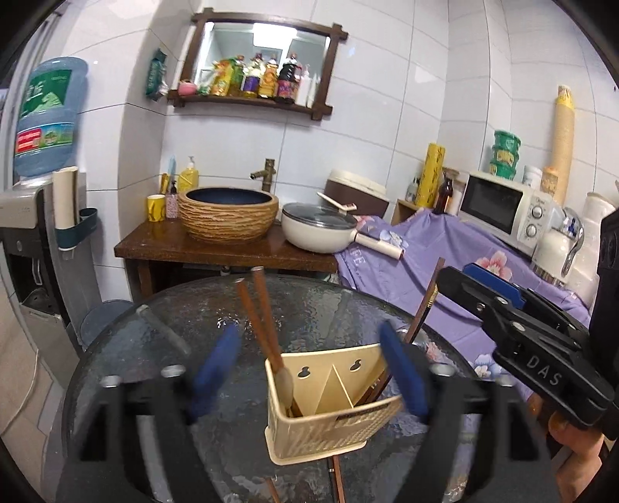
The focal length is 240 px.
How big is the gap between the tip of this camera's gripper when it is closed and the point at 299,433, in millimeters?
118

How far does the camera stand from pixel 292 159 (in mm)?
1070

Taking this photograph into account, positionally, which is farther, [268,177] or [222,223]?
[268,177]

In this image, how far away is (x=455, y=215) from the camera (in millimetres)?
966

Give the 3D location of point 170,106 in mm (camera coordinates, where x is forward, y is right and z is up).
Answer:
(805, -654, 726)

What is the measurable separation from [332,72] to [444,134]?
2.433 feet

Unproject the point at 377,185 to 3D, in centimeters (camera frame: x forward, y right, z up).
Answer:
(102.4, 31.3, 34.3)

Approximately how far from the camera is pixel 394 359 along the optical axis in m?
0.093

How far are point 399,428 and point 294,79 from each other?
118.1 cm

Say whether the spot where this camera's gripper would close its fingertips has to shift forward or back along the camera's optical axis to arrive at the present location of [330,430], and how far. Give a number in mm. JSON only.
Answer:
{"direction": "forward", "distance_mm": 44}

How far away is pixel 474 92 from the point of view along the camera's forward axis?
79.7 cm

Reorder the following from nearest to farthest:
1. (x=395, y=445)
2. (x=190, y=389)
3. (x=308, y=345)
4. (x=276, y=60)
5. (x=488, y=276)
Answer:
(x=190, y=389) < (x=488, y=276) < (x=395, y=445) < (x=308, y=345) < (x=276, y=60)

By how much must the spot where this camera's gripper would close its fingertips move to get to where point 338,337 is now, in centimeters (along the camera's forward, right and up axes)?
(34.2, 6.1, -12.5)

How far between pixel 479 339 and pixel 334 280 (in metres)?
0.553

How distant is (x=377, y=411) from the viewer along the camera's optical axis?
0.179m

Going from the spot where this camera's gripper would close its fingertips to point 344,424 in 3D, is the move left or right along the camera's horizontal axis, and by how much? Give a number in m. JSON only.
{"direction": "right", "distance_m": 0.032}

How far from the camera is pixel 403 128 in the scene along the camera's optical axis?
1.098 meters

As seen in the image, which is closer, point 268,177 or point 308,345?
point 308,345

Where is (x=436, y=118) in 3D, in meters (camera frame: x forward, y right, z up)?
(1.097, 0.776, 0.858)

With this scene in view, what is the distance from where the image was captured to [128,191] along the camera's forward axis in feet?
2.180

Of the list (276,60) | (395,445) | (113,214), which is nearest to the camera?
(395,445)

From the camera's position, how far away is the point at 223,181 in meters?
1.039

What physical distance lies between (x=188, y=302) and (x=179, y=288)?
0.215 feet

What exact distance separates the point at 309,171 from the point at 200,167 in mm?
534

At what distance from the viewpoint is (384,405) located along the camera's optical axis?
175mm

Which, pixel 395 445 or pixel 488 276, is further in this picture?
pixel 395 445

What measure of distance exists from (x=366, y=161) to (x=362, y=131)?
162mm
